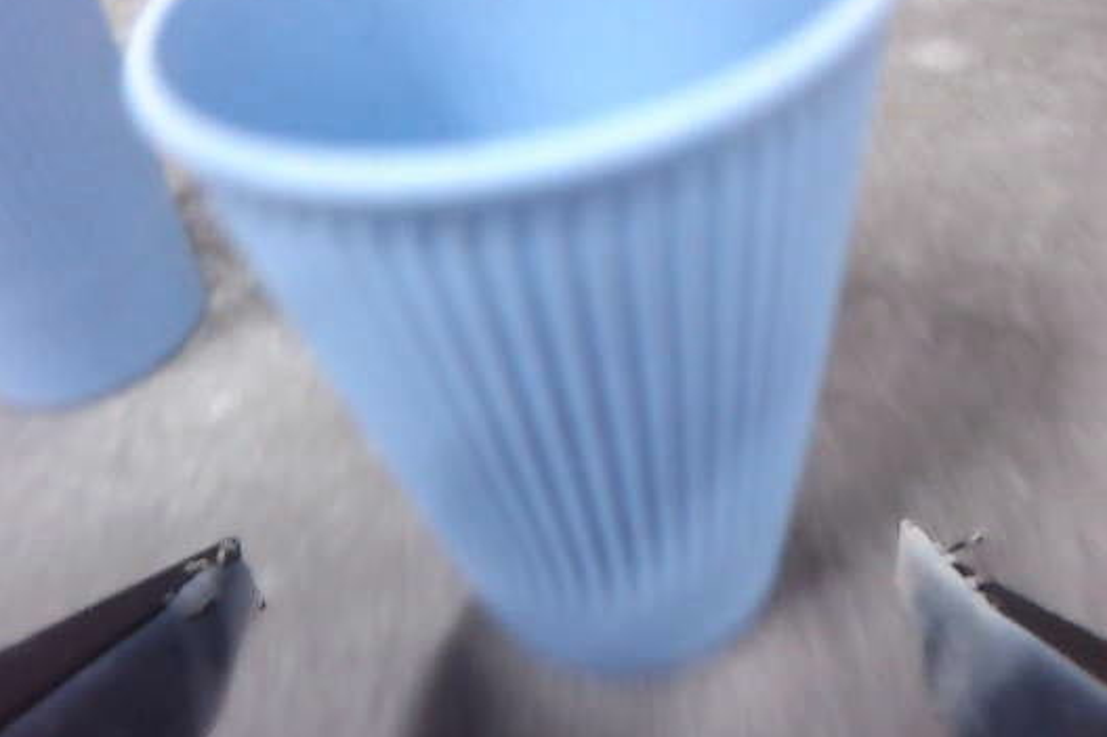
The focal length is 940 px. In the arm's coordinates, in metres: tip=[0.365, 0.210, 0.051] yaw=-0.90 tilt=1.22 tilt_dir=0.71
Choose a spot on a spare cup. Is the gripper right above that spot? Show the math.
Spare cup: pixel (24, 160)
Where the gripper would land: (585, 567)
Offset right in the picture ≈ -0.104 m
Offset up in the picture ≈ 0.080 m
Picture right, in the arm's axes = (cos(yaw), sin(yaw)) = (cos(-0.90), sin(-0.90)) = (0.622, -0.783)
Picture up, in the arm's axes = (-sin(yaw), cos(yaw)) = (0.783, 0.622)
Move = offset right × picture right + offset up × picture up = -0.104 × (0.622, -0.783) + 0.080 × (0.783, 0.622) = (-0.002, 0.131) m
New position = tip + move = (0.365, 0.210) + (-0.002, 0.131) = (0.363, 0.341) m
Length of the move = √((-0.002)² + 0.131²) = 0.131 m
Lined up (within 0.02 m)? 0.131 ≥ 0.02, so no
